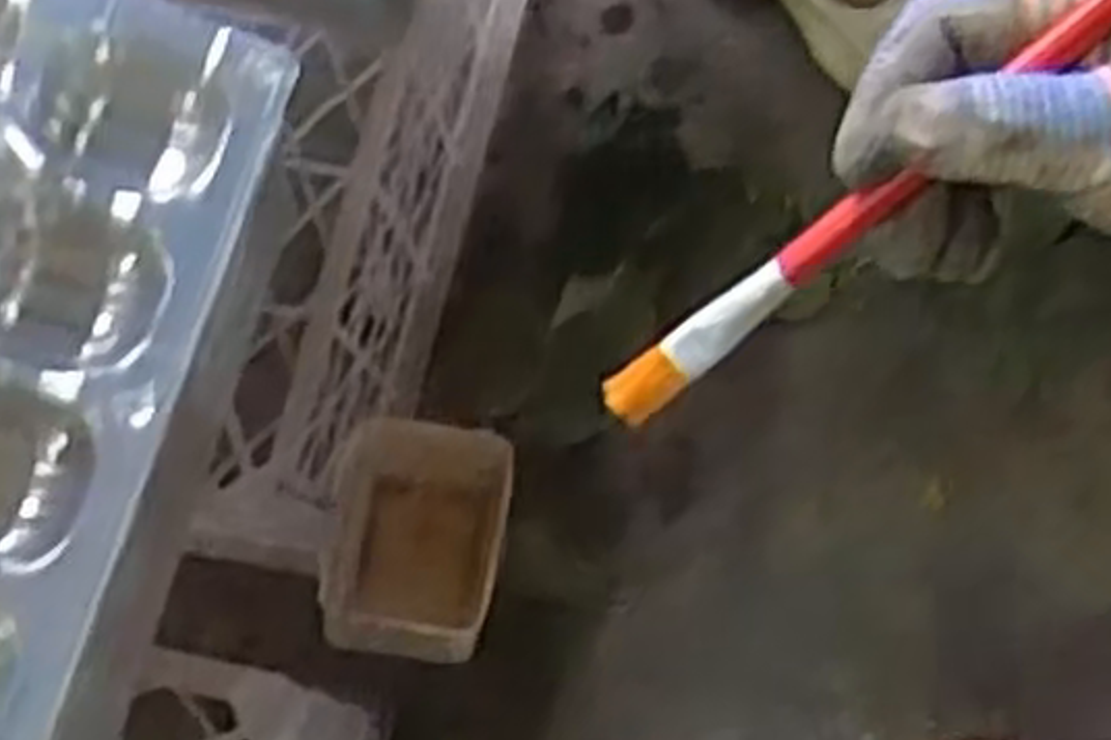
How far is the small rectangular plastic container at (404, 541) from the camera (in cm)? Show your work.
Endpoints: (430, 422), (392, 659)
Actual size ≈ 10.9 cm
Size in pixels = √((430 - 392)² + (659 - 422)²) = 240 px
Focal length ≈ 1540 px
Distance = focal length × actual size / size in pixels = 1540 × 10.9 / 240 = 69.9 cm
